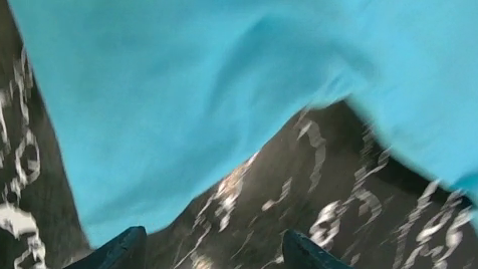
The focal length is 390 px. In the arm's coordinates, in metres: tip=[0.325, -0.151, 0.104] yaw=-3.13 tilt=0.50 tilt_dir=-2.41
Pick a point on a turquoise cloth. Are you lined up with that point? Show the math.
Turquoise cloth: at (176, 53)
Where the gripper would land: (157, 149)
Gap right in the picture ~ 0.013 m
Gap up in the picture ~ 0.050 m
Picture right, in the arm's axes = (cos(yaw), sin(yaw)) = (cos(-3.13), sin(-3.13)) = (-1.000, -0.012)
Picture up, in the arm's axes = (-sin(yaw), cos(yaw)) = (0.012, -1.000)
Move = gap right * picture right + gap up * picture up = 0.013 * (-1.000, -0.012) + 0.050 * (0.012, -1.000) = (-0.012, -0.050) m
Goal = tip + move = (0.325, -0.151) + (-0.012, -0.050) = (0.313, -0.201) m
Length of the move = sqrt((-0.012)**2 + (-0.050)**2) = 0.051 m
Lined up (within 0.02 m)? 0.051 >= 0.02, so no
